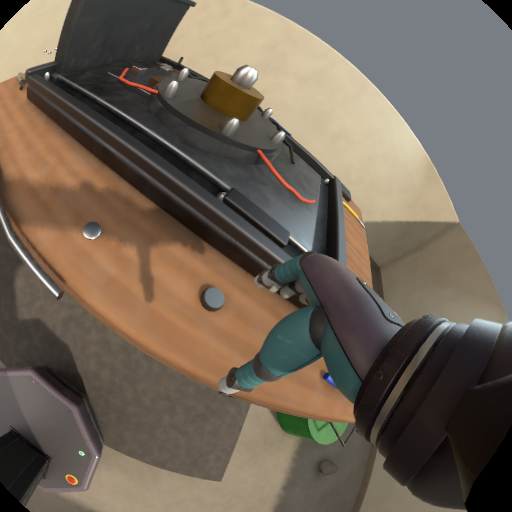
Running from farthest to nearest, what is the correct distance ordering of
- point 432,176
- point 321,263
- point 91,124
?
1. point 432,176
2. point 91,124
3. point 321,263

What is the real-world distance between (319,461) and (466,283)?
2325 mm

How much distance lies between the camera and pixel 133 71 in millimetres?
355

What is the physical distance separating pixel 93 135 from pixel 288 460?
175.3cm

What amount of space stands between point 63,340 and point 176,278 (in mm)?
876

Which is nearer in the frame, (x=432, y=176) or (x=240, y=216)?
(x=240, y=216)

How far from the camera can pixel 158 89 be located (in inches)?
12.54

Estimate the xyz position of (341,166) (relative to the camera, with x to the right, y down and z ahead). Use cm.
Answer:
(99.3, -104.0, 209.6)

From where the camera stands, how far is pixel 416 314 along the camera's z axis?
1.889m

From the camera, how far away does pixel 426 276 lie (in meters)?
2.033

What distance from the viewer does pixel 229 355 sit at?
0.293 m

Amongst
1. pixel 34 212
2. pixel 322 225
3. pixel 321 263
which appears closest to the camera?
pixel 321 263

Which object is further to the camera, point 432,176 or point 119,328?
point 432,176

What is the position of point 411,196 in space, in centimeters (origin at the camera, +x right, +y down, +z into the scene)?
(193.9, -74.2, 198.0)

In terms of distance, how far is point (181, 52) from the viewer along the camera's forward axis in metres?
1.494

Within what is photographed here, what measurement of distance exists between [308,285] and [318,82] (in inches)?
92.62

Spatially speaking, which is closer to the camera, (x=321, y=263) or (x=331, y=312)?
(x=331, y=312)

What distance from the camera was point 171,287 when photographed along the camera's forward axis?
0.957 ft

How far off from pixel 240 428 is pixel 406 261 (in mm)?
2955

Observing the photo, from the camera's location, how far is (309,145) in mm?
2051

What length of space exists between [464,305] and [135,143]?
276.9 centimetres

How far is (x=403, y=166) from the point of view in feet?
5.875

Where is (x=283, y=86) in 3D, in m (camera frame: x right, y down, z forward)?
(0.291, -1.793, 1.646)
